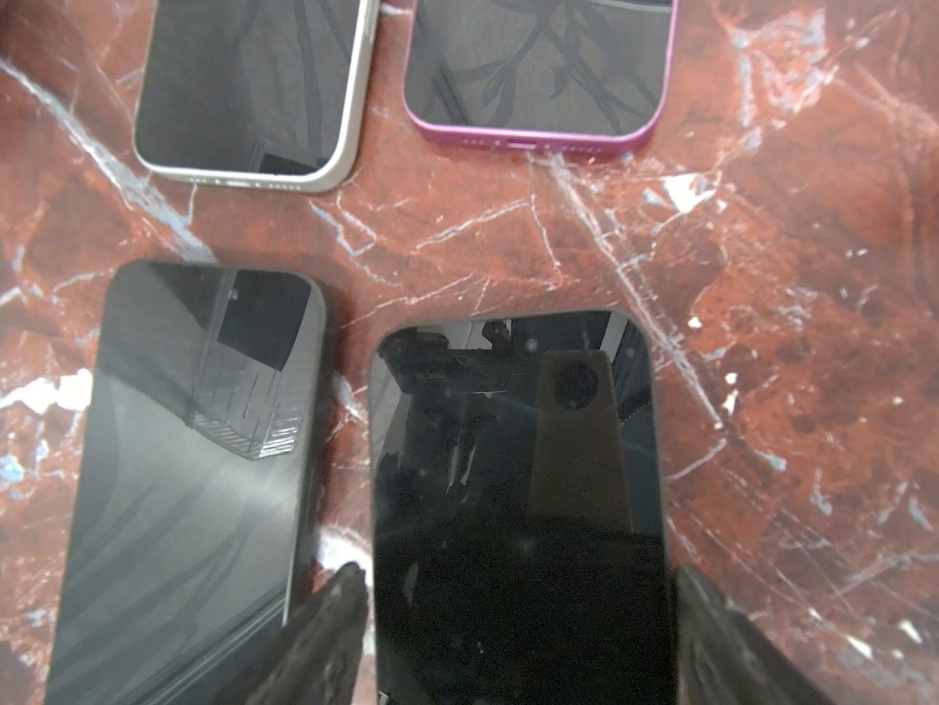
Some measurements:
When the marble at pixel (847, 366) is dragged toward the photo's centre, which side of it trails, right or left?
right
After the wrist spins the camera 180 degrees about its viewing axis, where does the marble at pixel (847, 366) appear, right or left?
left
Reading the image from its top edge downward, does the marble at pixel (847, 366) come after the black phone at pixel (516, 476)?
no
